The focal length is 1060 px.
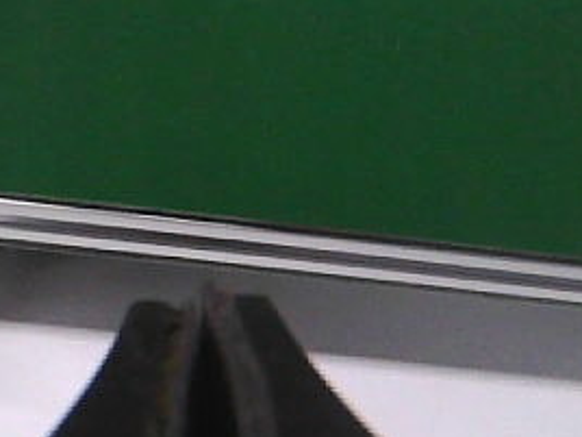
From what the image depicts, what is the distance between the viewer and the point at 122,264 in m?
0.38

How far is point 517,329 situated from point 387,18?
0.12m

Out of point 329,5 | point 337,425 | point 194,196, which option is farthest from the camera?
point 329,5

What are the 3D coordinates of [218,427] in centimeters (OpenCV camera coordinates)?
(-0.7, 2.1, 10.8)

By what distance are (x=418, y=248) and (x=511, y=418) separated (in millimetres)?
90

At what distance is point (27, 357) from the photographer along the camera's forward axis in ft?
1.16

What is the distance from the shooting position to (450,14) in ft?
1.29

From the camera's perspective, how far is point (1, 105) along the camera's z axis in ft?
1.06

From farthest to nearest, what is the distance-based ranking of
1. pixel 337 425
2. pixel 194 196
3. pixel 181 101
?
pixel 181 101 > pixel 194 196 > pixel 337 425

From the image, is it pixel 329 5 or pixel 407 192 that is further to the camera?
pixel 329 5

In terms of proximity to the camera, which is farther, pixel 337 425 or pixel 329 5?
pixel 329 5

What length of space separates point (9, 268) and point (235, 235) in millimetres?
98

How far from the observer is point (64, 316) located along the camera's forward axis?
1.200ft

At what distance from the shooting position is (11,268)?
0.37m

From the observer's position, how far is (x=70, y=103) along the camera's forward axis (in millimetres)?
329

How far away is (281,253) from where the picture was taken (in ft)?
1.07

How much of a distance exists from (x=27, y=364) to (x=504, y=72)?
0.631 ft

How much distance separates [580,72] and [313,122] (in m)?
0.11

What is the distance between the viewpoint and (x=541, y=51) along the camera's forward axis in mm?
391

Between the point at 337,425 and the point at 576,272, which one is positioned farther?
the point at 576,272

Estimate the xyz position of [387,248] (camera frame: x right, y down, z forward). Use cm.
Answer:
(2.9, 0.9, 32.9)

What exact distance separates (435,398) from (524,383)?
1.38 inches

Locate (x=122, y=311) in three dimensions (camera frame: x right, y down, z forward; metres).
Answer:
(-0.059, 0.033, 0.373)
